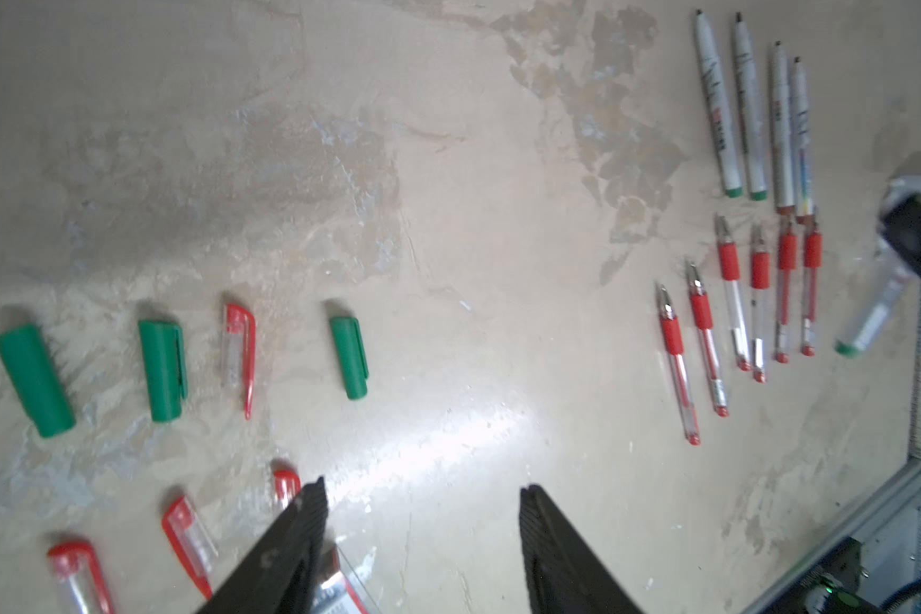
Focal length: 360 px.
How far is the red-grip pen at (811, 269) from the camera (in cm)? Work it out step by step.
Actual size ≈ 12.9 cm
Edges: (810, 356), (813, 216)
Size in the image = √((813 - 810)² + (356 - 216)²) = 140 px
Distance from the camera = focal length × actual size / size in the image = 360 × 12.9 / 140 = 33.2 cm
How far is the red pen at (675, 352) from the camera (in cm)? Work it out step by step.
Actual size ≈ 13.6 cm
Edges: (661, 285), (695, 445)
Size in the image = √((695 - 661)² + (445 - 285)²) = 164 px
Distance from the camera = focal length × actual size / size in the image = 360 × 13.6 / 164 = 29.9 cm
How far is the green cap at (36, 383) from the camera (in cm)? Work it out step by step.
Actual size ≈ 4.1 cm
Edges: (13, 330), (58, 433)
Size in the image = √((58 - 13)² + (433 - 330)²) = 112 px
Distance from the camera = focal length × actual size / size in the image = 360 × 4.1 / 112 = 13.2 cm
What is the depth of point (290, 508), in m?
0.079
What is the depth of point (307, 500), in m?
0.082
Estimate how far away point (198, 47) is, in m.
0.153
